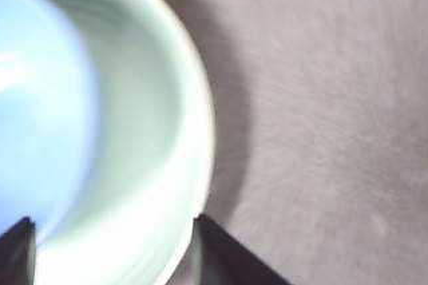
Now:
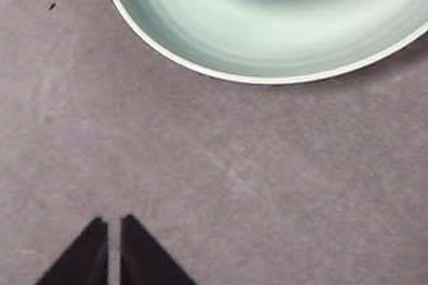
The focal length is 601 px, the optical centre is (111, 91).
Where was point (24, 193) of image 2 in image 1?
out of view
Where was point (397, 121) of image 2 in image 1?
out of view
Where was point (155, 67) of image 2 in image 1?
out of view
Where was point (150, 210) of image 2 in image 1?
out of view
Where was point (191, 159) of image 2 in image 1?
out of view
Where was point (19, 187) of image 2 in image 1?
out of view
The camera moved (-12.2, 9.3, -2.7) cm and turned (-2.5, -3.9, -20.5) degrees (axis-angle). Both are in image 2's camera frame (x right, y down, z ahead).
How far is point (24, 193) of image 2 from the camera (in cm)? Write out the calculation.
Match in image 1: out of view, so can't triangulate
Depth by eye ≈ 33.5 cm
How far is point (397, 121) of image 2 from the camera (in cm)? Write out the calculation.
Match in image 1: out of view, so can't triangulate
Depth by eye ≈ 28.4 cm
